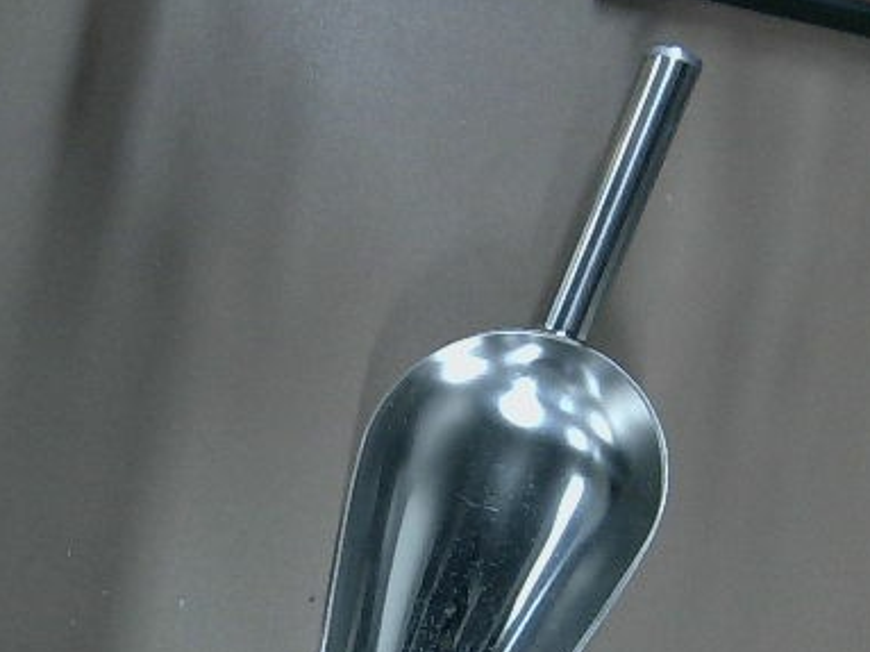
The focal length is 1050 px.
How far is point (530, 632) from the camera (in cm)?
34.8
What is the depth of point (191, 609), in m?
0.37
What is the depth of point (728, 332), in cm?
37.6
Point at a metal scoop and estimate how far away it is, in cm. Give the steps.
Pixel: (507, 487)
Edges: (454, 343), (667, 473)
Span in the image = sqrt((667 - 454)**2 + (473 - 343)**2) = 250 px
Actual span ~ 7.9 cm
Distance from the camera = focal length * actual span / span in the image = 1050 * 7.9 / 250 = 33.2 cm
